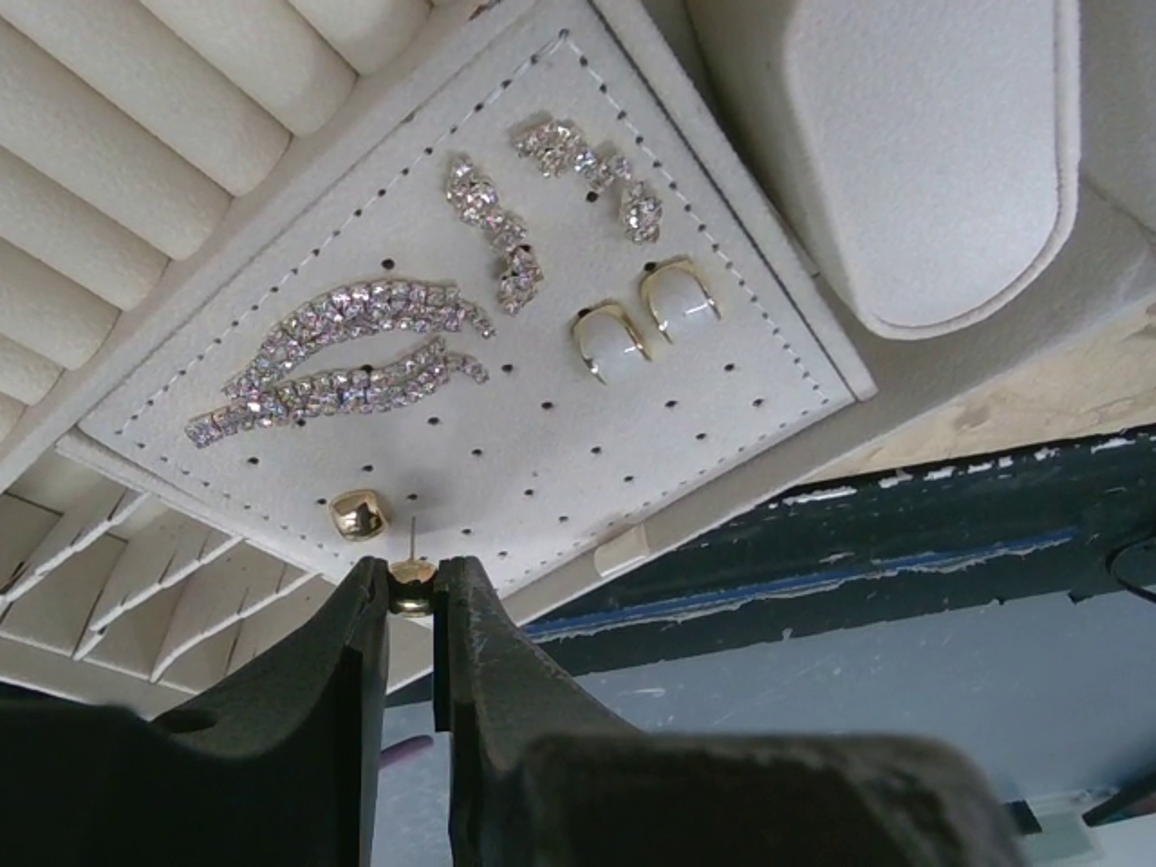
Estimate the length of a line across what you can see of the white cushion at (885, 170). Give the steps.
Actual span: about 4.2 cm
Endpoints: (755, 170), (1077, 170)
Span in the image = 1077 - 755 = 322 px
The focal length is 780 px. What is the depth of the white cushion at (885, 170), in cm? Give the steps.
Distance from the camera = focal length * actual span / span in the image = 780 * 4.2 / 322 = 10.2 cm
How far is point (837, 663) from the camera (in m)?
0.409
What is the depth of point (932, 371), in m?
0.137
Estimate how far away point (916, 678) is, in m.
0.438
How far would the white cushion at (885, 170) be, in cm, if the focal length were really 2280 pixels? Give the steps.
Distance from the camera = focal length * actual span / span in the image = 2280 * 4.2 / 322 = 29.7 cm
